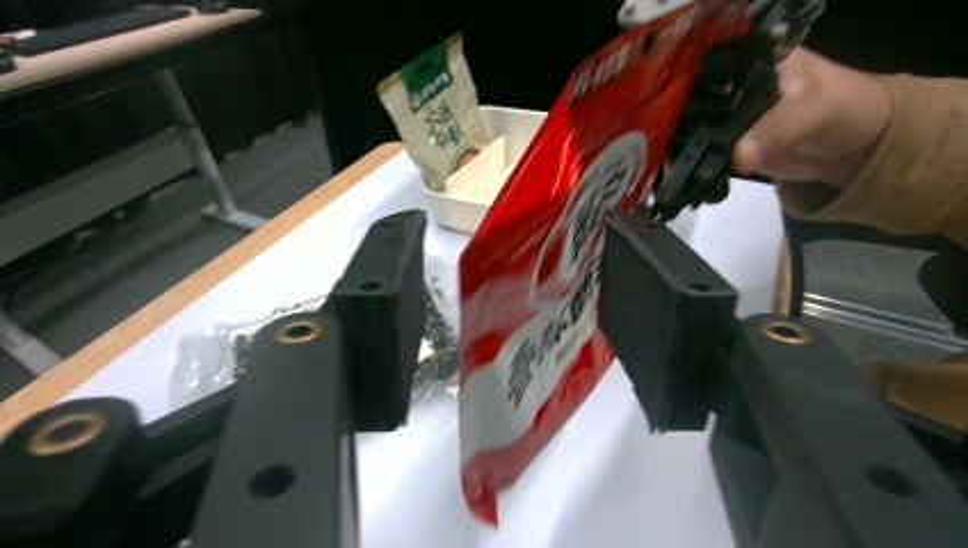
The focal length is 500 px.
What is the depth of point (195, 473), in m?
0.065
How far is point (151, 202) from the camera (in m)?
2.120
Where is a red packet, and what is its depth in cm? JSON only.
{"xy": [535, 350], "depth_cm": 21.6}
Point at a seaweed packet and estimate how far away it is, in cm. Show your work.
Position in the image: (428, 92)
Endpoints: (417, 58), (468, 160)
Size in pixels = √((468 - 417)² + (160 - 58)²) = 114 px
Real size ≈ 12.4 cm
Distance = focal length × real size / size in pixels = 500 × 12.4 / 114 = 54.4 cm
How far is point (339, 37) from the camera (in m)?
1.477
